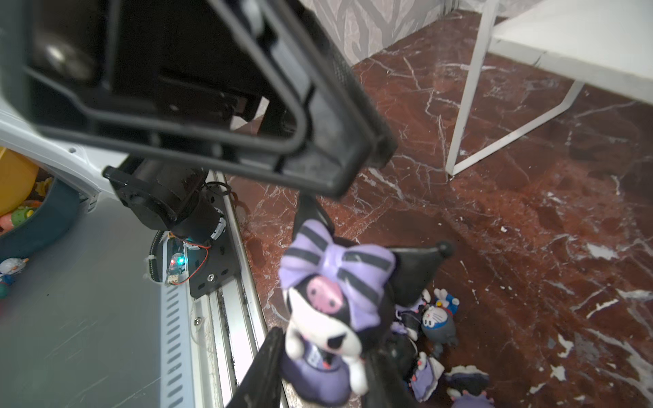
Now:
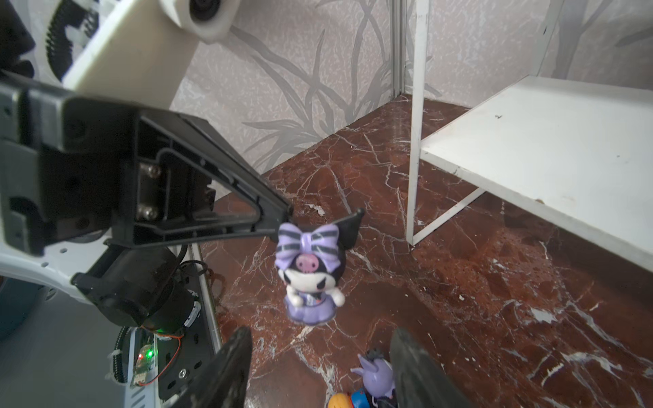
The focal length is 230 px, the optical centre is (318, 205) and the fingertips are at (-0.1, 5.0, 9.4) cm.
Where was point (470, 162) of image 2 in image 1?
[561, 46]
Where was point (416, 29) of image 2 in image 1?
out of view
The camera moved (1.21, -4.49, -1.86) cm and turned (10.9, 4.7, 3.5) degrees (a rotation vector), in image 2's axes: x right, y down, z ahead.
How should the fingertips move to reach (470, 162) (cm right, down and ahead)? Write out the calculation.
Same point in image 1: (561, 46)
Lens distortion: small, but non-square pixels can throw off triangulation
Estimated depth ≈ 21.4 cm
Right of the camera ≈ 14.2 cm
Down from the camera ≈ -3.8 cm
From the fingertips = (right, down, depth) - fingertips = (14.2, -3.8, 21.4) - (-0.1, 5.0, 9.4) = (14.3, -8.8, 12.0) cm
If I closed now, would that point be between the fingertips? no
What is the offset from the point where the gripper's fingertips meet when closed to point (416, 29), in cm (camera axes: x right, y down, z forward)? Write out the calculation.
Same point in image 1: out of view, so can't triangulate
Estimated depth ≈ 18.4 cm
Right of the camera ≈ 7.9 cm
Down from the camera ≈ -13.2 cm
From the fingertips = (right, down, depth) - fingertips = (7.9, -13.2, 18.4) - (-0.1, 5.0, 9.4) = (8.0, -18.2, 9.0) cm
If I closed now, would that point be between the fingertips? no
